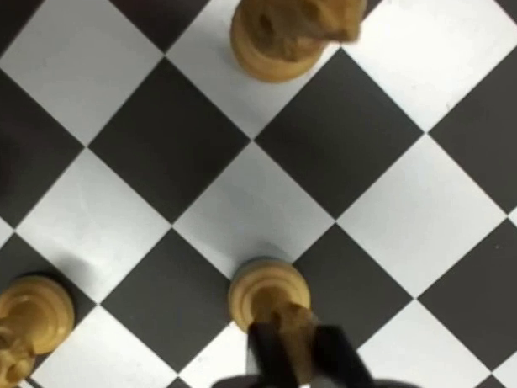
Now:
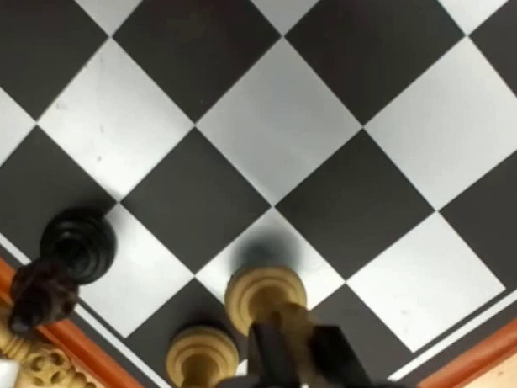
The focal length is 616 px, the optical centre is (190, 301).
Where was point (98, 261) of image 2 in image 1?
out of view
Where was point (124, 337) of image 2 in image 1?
out of view
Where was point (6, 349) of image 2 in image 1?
out of view
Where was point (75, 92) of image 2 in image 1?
[216, 347]
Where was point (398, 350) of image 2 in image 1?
out of view
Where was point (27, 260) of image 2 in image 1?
out of view
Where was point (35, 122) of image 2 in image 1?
[176, 373]
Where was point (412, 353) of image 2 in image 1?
out of view
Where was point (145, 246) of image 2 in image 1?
out of view
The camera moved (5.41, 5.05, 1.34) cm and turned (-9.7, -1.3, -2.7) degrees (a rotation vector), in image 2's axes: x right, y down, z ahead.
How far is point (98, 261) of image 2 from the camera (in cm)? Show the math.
In image 1: out of view, so can't triangulate
Depth ≈ 22.4 cm
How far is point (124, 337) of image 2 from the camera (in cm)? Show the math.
In image 1: out of view, so can't triangulate
Depth ≈ 24.8 cm
